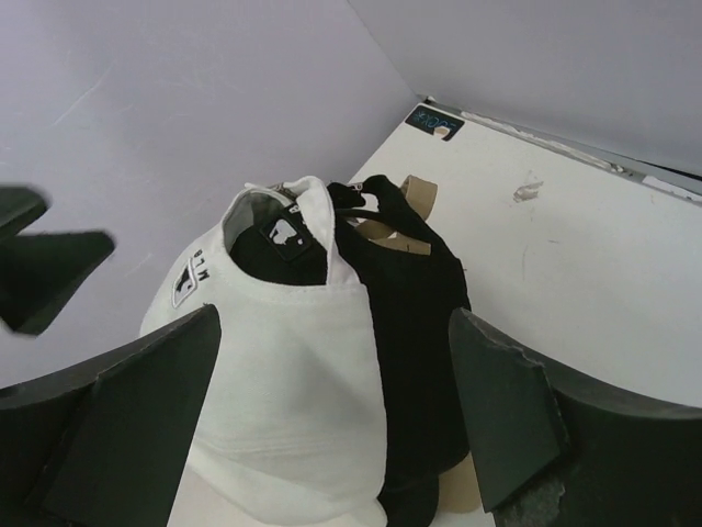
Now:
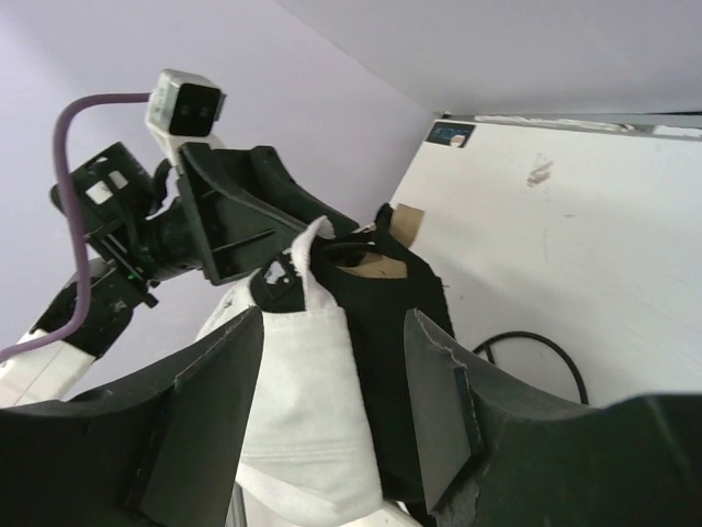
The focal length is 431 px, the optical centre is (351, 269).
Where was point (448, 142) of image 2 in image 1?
[431, 130]
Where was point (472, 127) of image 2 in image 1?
[459, 123]
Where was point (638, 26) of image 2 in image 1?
[680, 80]
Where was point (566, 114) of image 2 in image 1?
[561, 138]
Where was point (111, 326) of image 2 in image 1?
moved
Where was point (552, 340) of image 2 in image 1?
hidden
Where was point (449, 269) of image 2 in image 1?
hidden
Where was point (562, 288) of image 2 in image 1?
[535, 310]
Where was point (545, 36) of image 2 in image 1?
[581, 59]
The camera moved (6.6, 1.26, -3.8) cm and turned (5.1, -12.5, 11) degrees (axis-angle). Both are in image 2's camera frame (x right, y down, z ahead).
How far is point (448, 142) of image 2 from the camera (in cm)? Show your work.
Match in image 1: (431, 130)
Lens distortion: small
Corrected for the turn = (431, 130) rotated by (-5.1, 12.5, -11) degrees = (504, 142)
Parallax in x = 504 - 448 = 56 px
Pixels from centre = 504 - 351 = 153 px
Depth = (focal length * move right - pixels from centre * move ahead) / parallax = (431 * 6.6 - 153 * (-3.8)) / 56 = (2844.6 - (-581.4)) / 56 = 3426 / 56 = 61.2 cm
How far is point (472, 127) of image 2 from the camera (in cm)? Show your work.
Match in image 1: (459, 123)
Lens distortion: small
Corrected for the turn = (459, 123) rotated by (-5.1, 12.5, -11) degrees = (532, 128)
Parallax in x = 532 - 472 = 60 px
Pixels from centre = 532 - 351 = 181 px
Depth = (focal length * move right - pixels from centre * move ahead) / parallax = (431 * 6.6 - 181 * (-3.8)) / 60 = (2844.6 - (-687.8)) / 60 = 3532.4 / 60 = 58.9 cm
